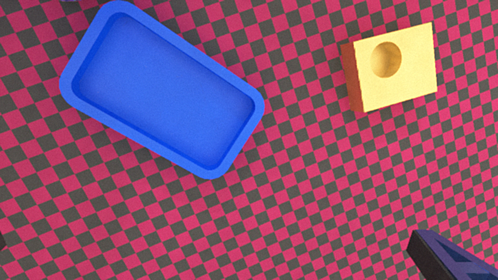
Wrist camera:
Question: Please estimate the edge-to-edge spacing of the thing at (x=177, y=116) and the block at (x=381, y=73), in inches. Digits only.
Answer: 3.1

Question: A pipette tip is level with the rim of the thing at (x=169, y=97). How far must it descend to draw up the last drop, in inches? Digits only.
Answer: 0.5

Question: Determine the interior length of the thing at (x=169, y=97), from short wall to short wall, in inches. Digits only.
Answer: 4.6

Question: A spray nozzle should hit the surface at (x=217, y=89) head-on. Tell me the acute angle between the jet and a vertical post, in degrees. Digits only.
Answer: 0

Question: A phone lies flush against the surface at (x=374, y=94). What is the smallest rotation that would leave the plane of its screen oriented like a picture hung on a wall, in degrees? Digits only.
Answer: 90

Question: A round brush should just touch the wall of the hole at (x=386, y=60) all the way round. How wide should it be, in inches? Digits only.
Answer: 1.1

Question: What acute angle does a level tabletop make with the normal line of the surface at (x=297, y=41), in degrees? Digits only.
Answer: 90

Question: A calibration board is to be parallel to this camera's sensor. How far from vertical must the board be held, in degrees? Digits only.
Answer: 75

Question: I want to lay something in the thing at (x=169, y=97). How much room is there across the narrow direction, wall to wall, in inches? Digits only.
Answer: 2.6

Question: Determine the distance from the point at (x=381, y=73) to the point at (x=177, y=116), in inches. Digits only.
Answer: 6.9

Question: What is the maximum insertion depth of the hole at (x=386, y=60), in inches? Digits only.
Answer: 0.6

